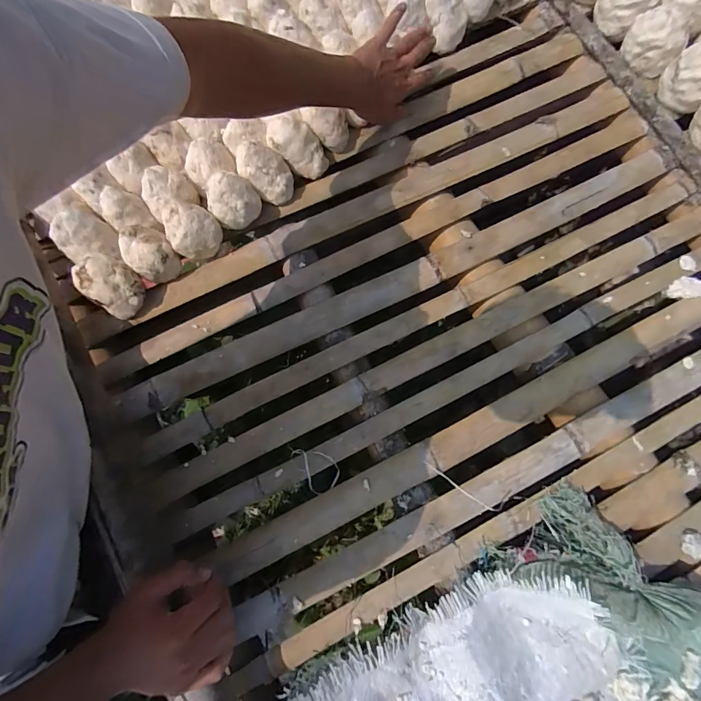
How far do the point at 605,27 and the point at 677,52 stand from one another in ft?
0.42

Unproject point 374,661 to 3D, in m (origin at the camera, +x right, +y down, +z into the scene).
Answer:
(0.028, 0.354, 0.470)

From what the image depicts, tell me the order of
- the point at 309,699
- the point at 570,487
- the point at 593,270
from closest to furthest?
the point at 309,699 < the point at 570,487 < the point at 593,270

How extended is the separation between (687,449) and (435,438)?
35.2 cm

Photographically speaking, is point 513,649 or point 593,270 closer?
point 513,649

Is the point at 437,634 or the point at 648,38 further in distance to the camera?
the point at 648,38

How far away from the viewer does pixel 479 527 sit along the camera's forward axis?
0.54m

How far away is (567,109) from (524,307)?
0.36 metres

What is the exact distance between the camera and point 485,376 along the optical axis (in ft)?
1.92

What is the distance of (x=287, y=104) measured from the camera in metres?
0.46

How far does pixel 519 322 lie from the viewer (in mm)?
598

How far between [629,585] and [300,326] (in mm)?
512

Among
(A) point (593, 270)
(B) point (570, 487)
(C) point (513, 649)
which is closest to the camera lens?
(C) point (513, 649)

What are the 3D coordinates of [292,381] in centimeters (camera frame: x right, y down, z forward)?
(-7.9, 4.3, 56.7)

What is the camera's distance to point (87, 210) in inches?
22.88

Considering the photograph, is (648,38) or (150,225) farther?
(648,38)

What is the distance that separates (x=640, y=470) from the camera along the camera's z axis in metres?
0.57

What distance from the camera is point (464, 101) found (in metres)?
0.69

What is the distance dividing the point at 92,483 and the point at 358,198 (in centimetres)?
51.7

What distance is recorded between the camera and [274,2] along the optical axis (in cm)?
63.5

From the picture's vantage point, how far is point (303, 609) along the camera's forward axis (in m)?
0.51

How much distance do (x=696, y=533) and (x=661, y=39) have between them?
72.5 centimetres

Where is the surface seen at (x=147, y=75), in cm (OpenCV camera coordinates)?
(-14.8, -20.0, 30.1)
